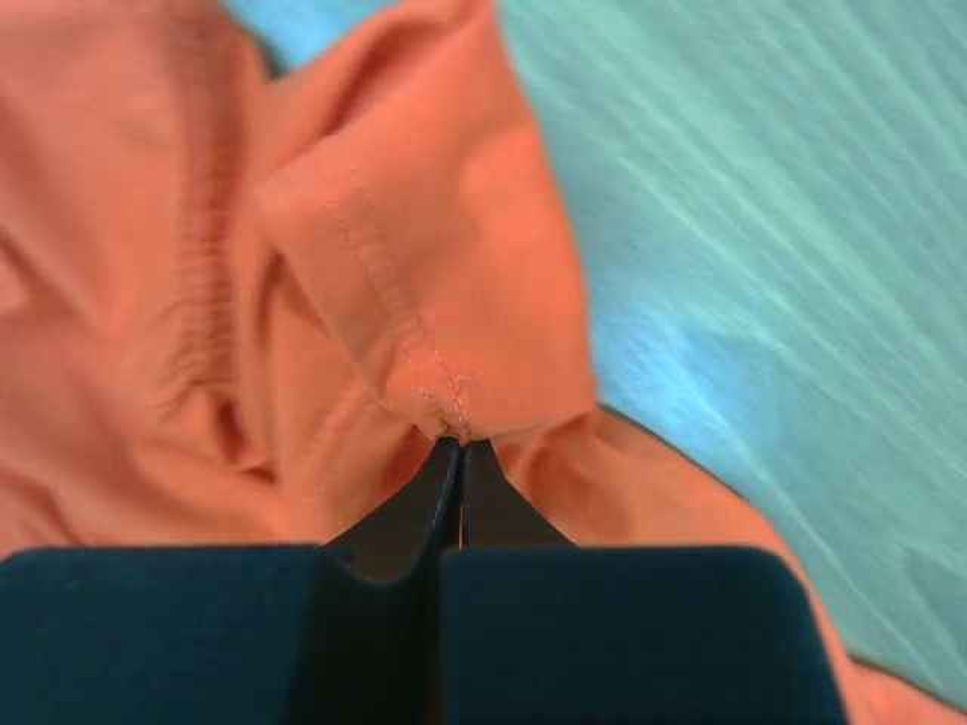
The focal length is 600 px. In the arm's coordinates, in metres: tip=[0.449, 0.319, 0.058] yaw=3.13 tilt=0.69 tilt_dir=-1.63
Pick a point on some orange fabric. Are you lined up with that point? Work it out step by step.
Orange fabric: pixel (274, 286)
Spot straight below the gripper: (465, 411)
Error right in the image ≈ -0.047 m
Error up in the image ≈ 0.039 m
Image right, in the arm's axes = (cos(yaw), sin(yaw)) = (cos(3.13), sin(3.13)) = (-1.000, 0.012)
Image up, in the arm's axes = (-sin(yaw), cos(yaw)) = (-0.012, -1.000)
Move = error right × image right + error up × image up = -0.047 × (-1.000, 0.012) + 0.039 × (-0.012, -1.000) = (0.047, -0.040) m
Target = tip + move = (0.449, 0.319) + (0.047, -0.040) = (0.496, 0.279) m
Length of the move = √(0.047² + (-0.040)²) = 0.062 m
Lined up (within 0.02 m)? 0.062 ≥ 0.02, so no
